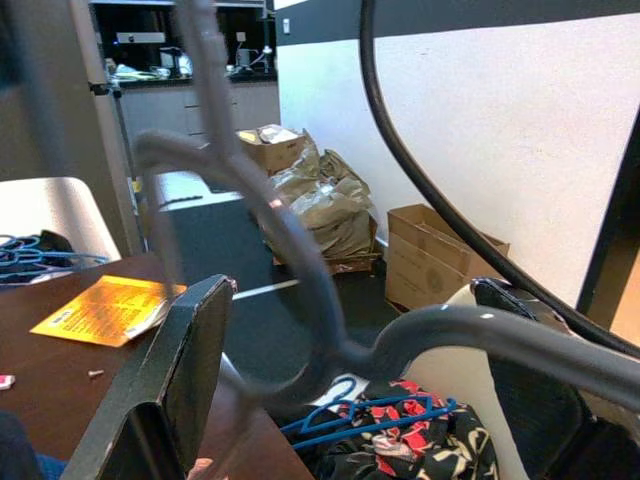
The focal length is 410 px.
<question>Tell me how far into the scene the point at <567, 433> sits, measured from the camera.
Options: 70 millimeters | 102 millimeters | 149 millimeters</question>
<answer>70 millimeters</answer>
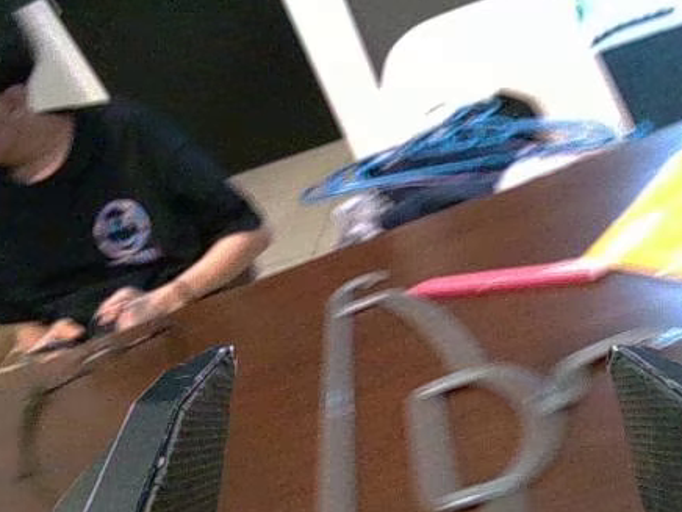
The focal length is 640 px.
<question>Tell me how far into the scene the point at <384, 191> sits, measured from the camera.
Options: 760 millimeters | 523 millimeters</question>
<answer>760 millimeters</answer>
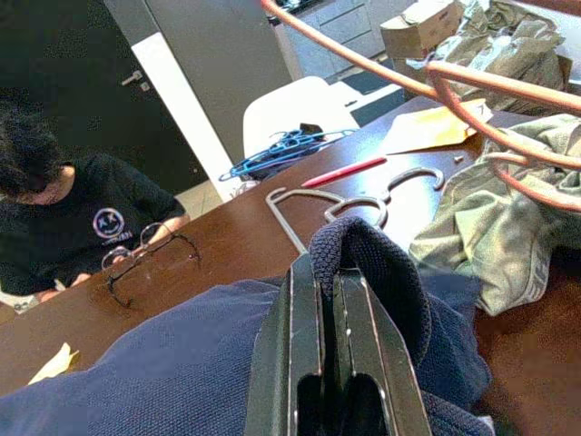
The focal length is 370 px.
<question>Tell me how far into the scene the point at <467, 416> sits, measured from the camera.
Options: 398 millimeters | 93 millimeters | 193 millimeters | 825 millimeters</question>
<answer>93 millimeters</answer>
